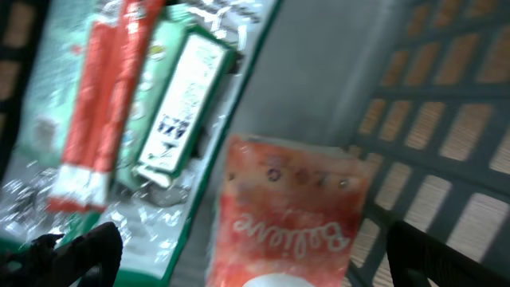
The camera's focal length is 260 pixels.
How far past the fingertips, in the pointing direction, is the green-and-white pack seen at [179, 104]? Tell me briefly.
Looks like 0.079 meters.
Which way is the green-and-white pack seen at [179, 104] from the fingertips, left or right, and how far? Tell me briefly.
Just about 0.045 meters to the left.
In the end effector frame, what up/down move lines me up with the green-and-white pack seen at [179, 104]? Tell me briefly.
Around 0.025 meters up, I think.
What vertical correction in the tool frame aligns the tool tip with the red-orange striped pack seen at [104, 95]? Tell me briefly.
0.033 meters up in the tool frame.
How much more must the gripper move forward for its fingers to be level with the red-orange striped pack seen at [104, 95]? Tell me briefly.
0.073 meters forward.
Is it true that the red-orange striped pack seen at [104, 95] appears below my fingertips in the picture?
No.
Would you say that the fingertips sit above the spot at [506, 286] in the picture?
Yes.
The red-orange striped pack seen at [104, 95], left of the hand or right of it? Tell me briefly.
left
